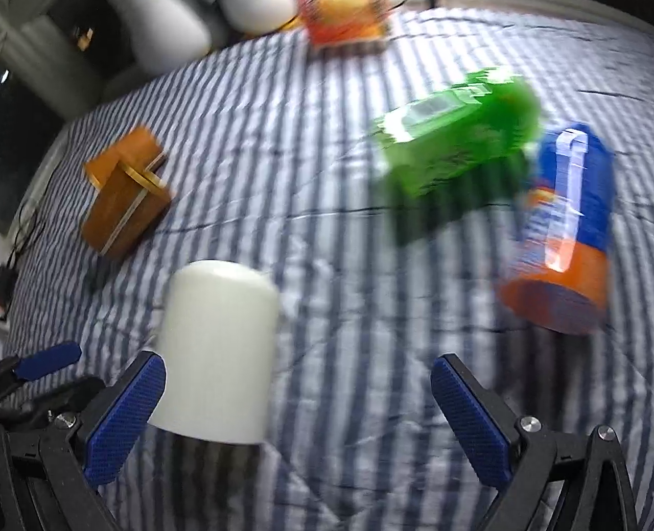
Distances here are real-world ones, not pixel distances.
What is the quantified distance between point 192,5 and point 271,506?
63.8 cm

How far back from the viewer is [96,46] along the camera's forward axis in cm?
47.0

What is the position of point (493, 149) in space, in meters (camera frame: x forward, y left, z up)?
(0.182, -0.115, 0.077)

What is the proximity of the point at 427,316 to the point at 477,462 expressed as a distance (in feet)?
0.391

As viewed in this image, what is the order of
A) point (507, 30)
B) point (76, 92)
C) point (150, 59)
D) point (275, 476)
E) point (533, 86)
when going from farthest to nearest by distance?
1. point (76, 92)
2. point (150, 59)
3. point (507, 30)
4. point (533, 86)
5. point (275, 476)

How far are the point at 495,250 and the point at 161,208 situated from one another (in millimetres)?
288

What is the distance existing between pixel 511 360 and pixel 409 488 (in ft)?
0.318

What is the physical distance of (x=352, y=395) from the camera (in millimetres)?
180

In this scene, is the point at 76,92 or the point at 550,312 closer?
the point at 550,312

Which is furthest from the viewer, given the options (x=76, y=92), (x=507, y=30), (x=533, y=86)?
(x=76, y=92)

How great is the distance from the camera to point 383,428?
0.549ft

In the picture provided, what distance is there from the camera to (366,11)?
0.255 meters

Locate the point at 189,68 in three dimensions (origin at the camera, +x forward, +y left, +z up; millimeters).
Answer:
(408, 218, 326)

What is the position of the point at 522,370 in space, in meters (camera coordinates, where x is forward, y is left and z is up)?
(0.157, -0.120, -0.063)

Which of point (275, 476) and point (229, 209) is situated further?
point (229, 209)

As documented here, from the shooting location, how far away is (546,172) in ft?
0.491

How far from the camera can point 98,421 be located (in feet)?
0.202

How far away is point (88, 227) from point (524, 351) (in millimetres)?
371

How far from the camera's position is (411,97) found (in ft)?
0.854

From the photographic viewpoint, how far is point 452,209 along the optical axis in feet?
0.687

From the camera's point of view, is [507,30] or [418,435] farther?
[507,30]

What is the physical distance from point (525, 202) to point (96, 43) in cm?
89.0

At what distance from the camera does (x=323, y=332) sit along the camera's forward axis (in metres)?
0.201
